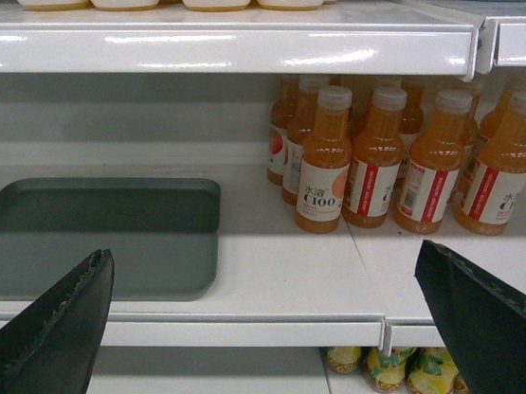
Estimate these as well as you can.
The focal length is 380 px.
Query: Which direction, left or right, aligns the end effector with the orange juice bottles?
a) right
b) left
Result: a
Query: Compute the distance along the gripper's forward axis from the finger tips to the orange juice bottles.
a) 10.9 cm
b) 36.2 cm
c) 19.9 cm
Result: b
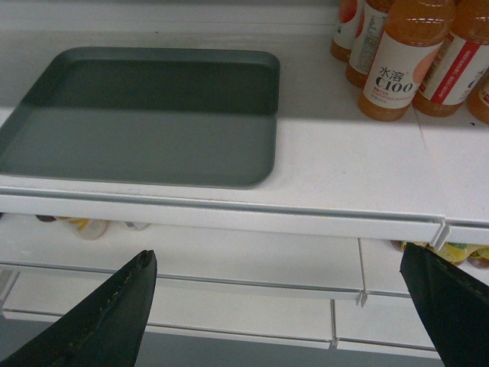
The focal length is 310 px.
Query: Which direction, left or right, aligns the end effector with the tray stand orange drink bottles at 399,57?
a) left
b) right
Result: b
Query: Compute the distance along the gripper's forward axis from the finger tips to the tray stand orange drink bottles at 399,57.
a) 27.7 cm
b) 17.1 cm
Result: a
